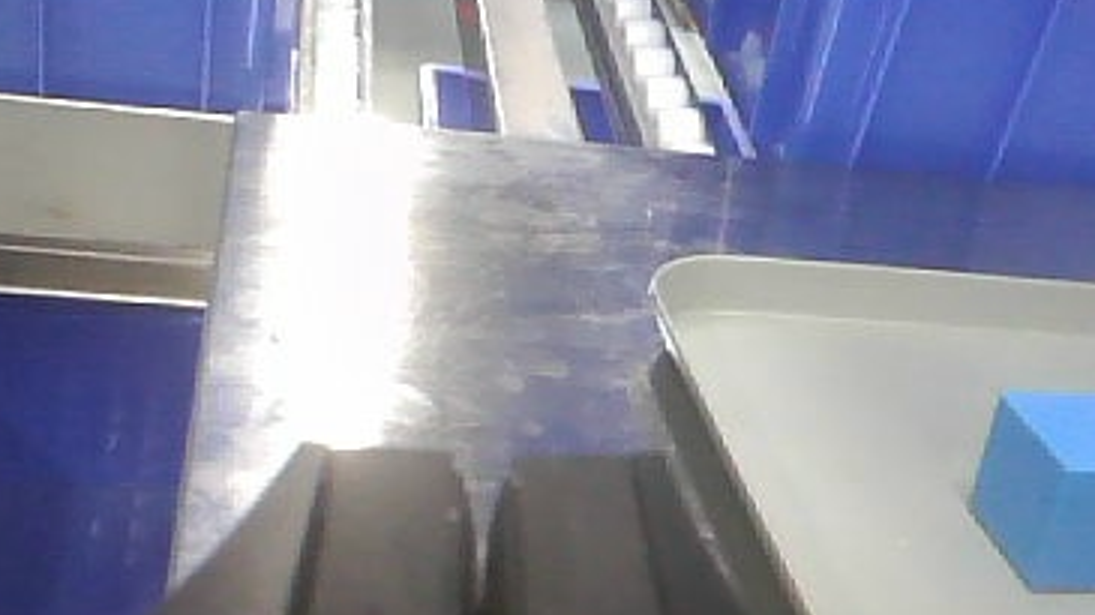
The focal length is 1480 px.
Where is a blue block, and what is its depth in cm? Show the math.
Location: (1084, 490)
Edges: (1083, 588), (1091, 393)
Span in the image = sqrt((1091 - 1083)^2 + (588 - 393)^2) = 195 px
Actual span: about 4.8 cm
Distance from the camera = focal length * actual span / span in the image = 1480 * 4.8 / 195 = 36.4 cm
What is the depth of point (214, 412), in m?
0.39
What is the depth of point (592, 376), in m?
0.43
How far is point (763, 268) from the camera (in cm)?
48.2
